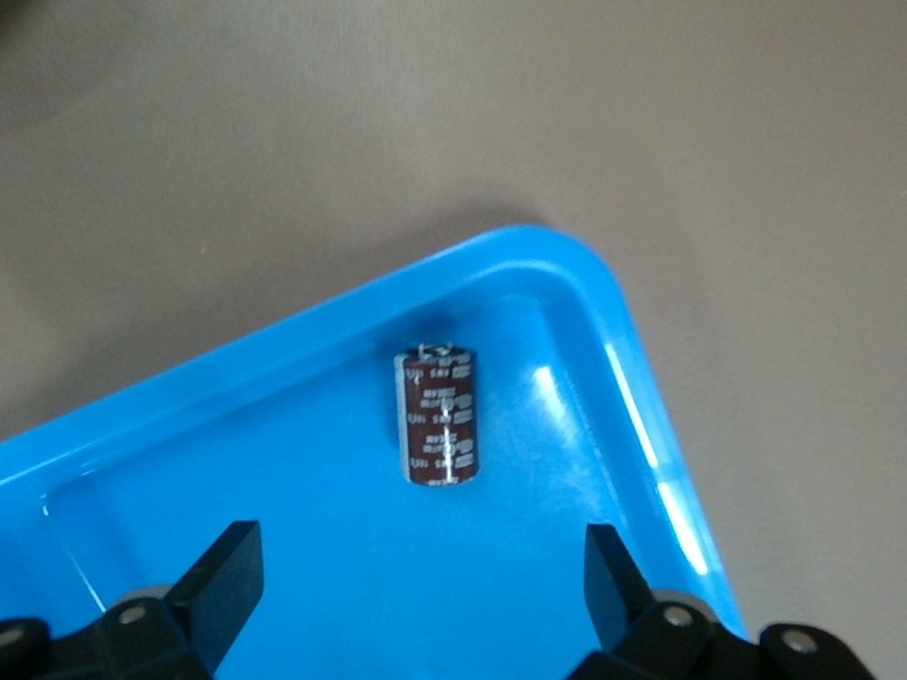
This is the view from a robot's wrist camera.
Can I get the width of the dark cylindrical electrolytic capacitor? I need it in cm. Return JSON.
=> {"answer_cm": 2.7}
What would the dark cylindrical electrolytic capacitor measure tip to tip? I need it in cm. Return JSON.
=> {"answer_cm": 4.9}
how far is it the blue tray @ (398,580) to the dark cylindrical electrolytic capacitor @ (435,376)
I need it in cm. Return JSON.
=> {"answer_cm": 10.1}
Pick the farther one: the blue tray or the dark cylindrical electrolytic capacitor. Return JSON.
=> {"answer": "blue tray"}
